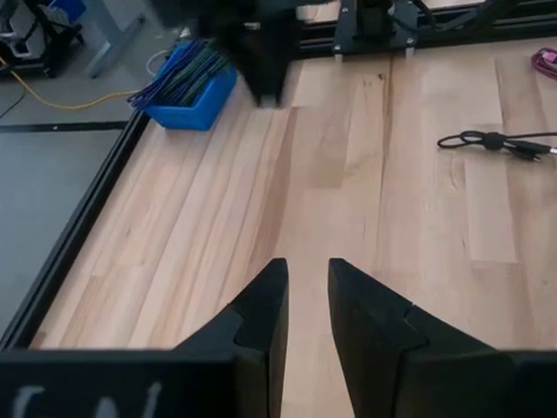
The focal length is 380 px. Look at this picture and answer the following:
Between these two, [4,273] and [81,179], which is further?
[81,179]

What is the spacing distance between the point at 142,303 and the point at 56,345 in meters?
0.112

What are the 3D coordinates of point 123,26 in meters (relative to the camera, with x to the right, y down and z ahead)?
(-1.146, -1.352, 2.762)

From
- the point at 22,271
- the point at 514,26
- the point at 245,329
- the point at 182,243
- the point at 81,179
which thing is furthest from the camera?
the point at 81,179

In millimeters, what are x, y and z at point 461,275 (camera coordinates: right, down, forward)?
(178, 65, 366)

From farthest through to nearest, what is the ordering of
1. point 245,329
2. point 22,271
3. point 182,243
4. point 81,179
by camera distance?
1. point 81,179
2. point 22,271
3. point 182,243
4. point 245,329

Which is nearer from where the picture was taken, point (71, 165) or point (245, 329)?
point (245, 329)

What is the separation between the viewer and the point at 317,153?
502 mm

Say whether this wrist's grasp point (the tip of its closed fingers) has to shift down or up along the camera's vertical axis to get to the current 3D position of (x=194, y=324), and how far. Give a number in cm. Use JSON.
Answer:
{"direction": "down", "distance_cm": 10.5}

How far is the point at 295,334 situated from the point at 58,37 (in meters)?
3.163

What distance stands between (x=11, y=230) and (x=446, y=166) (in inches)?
82.47

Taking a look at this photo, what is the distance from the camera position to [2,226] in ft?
6.193

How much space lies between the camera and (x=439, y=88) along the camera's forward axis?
20.31 inches

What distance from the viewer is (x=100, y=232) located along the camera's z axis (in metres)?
0.517

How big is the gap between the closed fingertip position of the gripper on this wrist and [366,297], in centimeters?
3.2

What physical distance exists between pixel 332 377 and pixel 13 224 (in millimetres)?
2071

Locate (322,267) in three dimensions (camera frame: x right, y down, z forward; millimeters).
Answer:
(47, 63, 407)

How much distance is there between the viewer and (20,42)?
2.486 meters

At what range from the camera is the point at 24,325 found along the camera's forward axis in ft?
1.455

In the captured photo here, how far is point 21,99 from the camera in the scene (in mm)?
2602

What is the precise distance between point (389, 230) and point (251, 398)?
1.275ft

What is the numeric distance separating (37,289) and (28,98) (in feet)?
8.890

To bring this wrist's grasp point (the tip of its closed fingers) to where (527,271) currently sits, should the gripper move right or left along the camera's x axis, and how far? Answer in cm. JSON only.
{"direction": "right", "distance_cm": 22.6}

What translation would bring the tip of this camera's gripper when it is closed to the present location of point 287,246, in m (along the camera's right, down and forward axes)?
(0.001, 0.023, 0.322)

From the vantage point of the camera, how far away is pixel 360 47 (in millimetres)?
574

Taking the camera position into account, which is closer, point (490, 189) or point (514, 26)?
point (490, 189)

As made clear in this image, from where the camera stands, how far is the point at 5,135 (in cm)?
238.6
